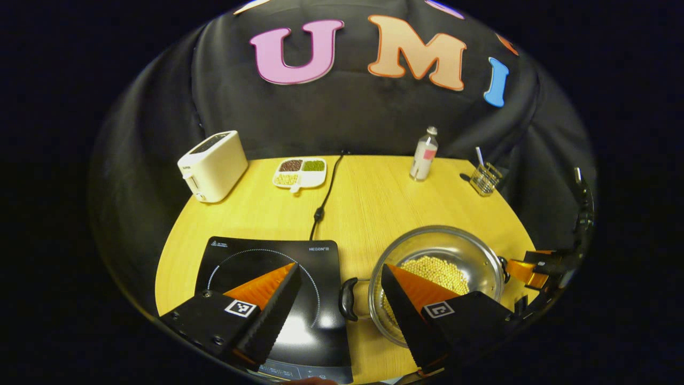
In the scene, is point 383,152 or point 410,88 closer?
point 410,88

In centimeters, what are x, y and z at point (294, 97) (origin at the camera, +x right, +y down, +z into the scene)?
(-14.1, -33.4, 42.5)

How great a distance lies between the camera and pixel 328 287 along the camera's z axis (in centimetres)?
22.6

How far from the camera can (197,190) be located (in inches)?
13.90

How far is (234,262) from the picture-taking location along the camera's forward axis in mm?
243

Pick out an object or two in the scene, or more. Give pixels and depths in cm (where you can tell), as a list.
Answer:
- white toaster (212,166): 35.2 cm
- wire holder (485,179)
- induction cooktop (256,256): 25.9 cm
- small bottle (423,155): 46.0 cm
- pot (443,255): 27.9 cm

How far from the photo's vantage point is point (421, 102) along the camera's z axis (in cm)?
43.3

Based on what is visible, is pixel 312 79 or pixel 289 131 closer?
pixel 312 79

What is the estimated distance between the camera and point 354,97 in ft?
1.453

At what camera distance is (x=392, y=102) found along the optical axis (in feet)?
1.487

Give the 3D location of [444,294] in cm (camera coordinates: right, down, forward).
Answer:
(7.3, 8.0, 8.5)

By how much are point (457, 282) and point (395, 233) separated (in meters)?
0.194

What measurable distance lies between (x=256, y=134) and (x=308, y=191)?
314mm

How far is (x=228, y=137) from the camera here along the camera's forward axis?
0.410 meters

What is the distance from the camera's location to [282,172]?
0.524m

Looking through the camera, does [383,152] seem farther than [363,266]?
Yes

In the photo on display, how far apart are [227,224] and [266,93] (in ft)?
1.454

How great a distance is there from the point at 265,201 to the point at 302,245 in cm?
22.5
